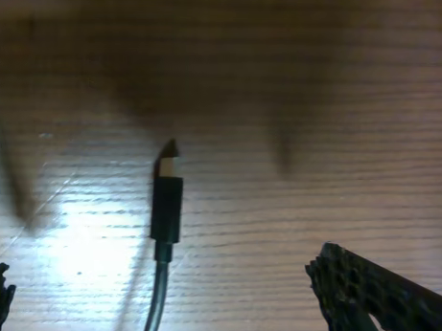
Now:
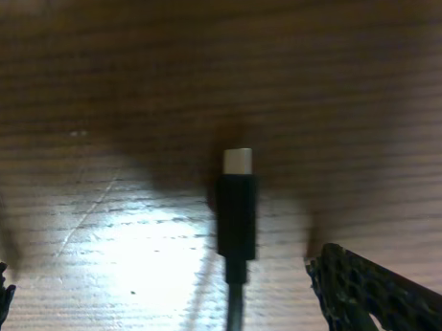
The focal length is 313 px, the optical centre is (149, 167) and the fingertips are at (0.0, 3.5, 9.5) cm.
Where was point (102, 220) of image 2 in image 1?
[57, 209]
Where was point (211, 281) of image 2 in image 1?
[145, 265]
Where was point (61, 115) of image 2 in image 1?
[33, 119]
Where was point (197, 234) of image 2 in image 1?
[135, 225]
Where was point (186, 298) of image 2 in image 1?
[124, 280]
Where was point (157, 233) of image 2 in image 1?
[103, 222]
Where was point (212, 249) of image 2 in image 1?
[147, 237]
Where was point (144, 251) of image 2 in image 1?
[91, 237]
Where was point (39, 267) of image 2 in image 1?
out of view
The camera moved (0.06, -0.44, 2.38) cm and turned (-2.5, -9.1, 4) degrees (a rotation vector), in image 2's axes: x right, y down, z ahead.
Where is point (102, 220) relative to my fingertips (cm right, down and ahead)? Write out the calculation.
In image 1: (57, 209)
Lens distortion: small
With the camera's turn undone = (57, 209) rotated by (2.5, 9.1, -4) degrees = (112, 198)
Parallax in y = 198 − 220 = -22 px
Pixels from centre = 198 − 167 = 31 px
Depth = (focal length × move down − pixels from centre × move ahead) / parallax = (313 × (-0.44) − 31 × 2.38) / (-22) = (-137.72 − 73.78) / (-22) = -211.5 / (-22) = 9.6 cm
Right of the camera = (x − centre x) × depth / focal length = (102 − 149) × 9.6 / 313 = -1.4 cm
Down from the camera = (y − centre y) × depth / focal length = (220 − 167) × 9.6 / 313 = 1.6 cm
From the fingertips = (right, down, depth) − fingertips = (-1.4, 1.6, 9.6) − (0.0, 3.5, 9.5) = (-1.4, -1.9, 0.1) cm
Between the fingers? maybe
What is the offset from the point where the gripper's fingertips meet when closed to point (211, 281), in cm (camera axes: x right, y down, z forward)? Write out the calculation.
In image 1: (145, 265)
Lens distortion: small
With the camera's turn undone = (145, 265) rotated by (2.5, 9.1, -4) degrees = (201, 250)
Parallax in y = 250 − 281 = -31 px
Pixels from centre = 250 − 167 = 83 px
Depth = (focal length × move down − pixels from centre × move ahead) / parallax = (313 × (-0.44) − 83 × 2.38) / (-31) = (-137.72 − 197.54) / (-31) = -335.26 / (-31) = 10.8 cm
Right of the camera = (x − centre x) × depth / focal length = (211 − 149) × 10.8 / 313 = 2.1 cm
Down from the camera = (y − centre y) × depth / focal length = (281 − 167) × 10.8 / 313 = 3.9 cm
From the fingertips = (right, down, depth) − fingertips = (2.1, 3.9, 10.8) − (0.0, 3.5, 9.5) = (2.1, 0.4, 1.3) cm
Between the fingers? maybe
